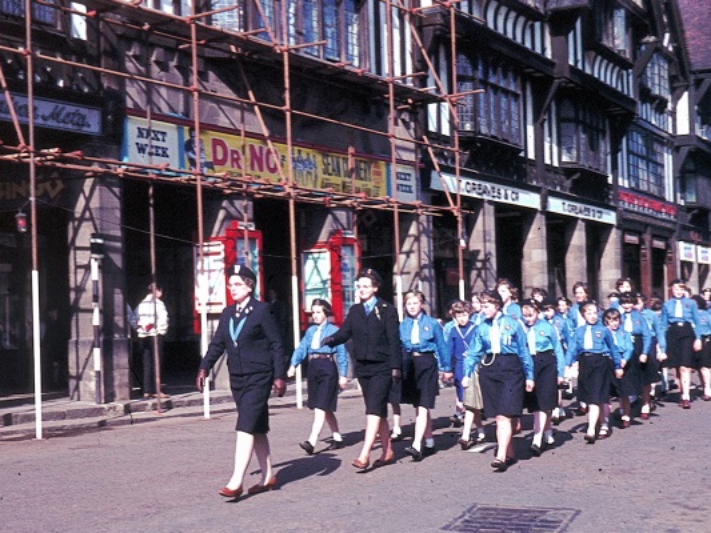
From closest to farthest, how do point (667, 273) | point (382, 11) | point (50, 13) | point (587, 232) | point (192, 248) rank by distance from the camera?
point (50, 13) < point (192, 248) < point (382, 11) < point (587, 232) < point (667, 273)

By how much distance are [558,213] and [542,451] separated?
62.3 ft

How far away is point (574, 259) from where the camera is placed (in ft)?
103

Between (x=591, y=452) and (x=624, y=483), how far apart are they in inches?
87.3

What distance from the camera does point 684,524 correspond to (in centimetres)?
735

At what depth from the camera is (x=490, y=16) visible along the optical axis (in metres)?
26.3

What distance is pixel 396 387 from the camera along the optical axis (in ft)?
36.9

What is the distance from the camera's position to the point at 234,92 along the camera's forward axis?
18767 millimetres

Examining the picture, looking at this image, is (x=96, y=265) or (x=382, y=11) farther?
(x=382, y=11)

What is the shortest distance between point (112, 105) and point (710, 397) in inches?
418

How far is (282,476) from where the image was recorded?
9.87 m

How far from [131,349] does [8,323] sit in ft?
6.45

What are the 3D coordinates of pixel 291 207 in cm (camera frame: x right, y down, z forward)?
(-106, -98, 1781)

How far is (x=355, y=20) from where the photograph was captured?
22.2 metres

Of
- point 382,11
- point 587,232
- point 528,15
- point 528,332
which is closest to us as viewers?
point 528,332

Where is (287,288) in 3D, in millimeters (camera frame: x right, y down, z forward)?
(-1433, 464, 22663)

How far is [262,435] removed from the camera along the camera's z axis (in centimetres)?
891

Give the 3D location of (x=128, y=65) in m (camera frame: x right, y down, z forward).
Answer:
(-3.51, -3.11, 16.65)

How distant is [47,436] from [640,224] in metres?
26.9

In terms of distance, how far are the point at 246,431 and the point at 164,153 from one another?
30.9 ft

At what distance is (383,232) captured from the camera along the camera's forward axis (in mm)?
23989

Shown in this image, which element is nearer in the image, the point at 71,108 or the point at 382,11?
the point at 71,108
